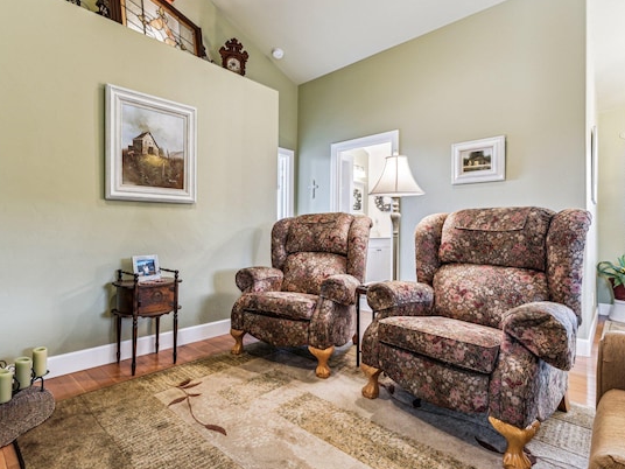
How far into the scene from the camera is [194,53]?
3394 mm

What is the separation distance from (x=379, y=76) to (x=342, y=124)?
2.23 ft

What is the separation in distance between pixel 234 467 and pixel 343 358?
1409 millimetres

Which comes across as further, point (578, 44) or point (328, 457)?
point (578, 44)

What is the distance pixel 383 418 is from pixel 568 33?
3.21 meters

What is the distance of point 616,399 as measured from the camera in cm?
120

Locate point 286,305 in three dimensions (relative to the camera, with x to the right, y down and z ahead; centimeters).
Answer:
(-19, 50, 242)

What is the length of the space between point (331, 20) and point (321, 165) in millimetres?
1643

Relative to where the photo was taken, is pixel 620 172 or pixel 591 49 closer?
pixel 591 49

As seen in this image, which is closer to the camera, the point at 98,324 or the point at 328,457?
the point at 328,457

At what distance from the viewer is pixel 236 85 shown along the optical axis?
339 cm

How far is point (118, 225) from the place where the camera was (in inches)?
101

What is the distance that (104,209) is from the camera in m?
2.48

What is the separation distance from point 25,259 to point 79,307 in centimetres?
48

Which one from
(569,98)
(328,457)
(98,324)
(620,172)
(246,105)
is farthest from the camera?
(620,172)

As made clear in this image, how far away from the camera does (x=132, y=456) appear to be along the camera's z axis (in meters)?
1.41

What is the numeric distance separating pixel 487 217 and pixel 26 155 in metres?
2.96

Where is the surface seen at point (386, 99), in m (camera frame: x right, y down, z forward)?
(0.82, -1.52, 4.00)

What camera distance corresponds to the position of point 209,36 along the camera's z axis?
368 centimetres

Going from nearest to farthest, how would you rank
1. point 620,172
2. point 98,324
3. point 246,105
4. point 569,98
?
point 98,324
point 569,98
point 246,105
point 620,172

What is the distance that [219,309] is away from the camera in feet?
10.7

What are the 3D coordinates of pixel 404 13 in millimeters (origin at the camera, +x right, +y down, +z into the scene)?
(882, -2160, 3470)

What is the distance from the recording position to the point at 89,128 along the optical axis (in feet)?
7.85
